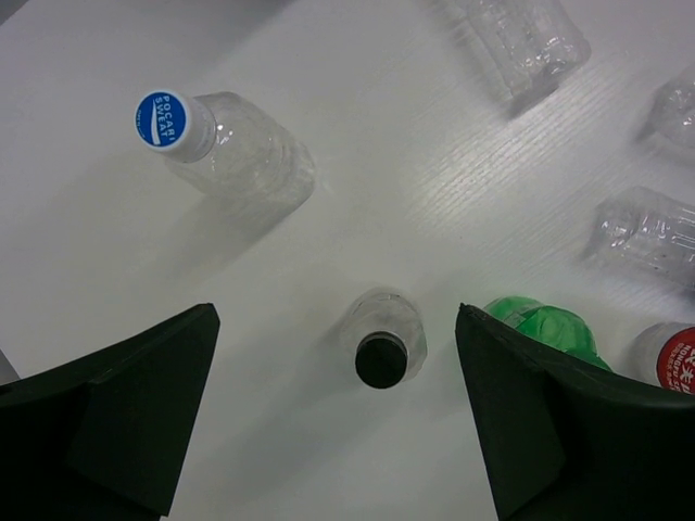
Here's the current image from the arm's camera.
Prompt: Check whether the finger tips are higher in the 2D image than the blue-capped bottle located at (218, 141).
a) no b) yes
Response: a

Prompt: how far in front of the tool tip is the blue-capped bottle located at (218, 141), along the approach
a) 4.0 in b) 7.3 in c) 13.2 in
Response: a

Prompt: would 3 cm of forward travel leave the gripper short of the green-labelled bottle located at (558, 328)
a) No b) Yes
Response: b

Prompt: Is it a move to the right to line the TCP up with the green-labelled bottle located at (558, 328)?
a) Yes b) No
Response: a

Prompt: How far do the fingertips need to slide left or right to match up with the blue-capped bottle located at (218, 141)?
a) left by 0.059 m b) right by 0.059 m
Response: a

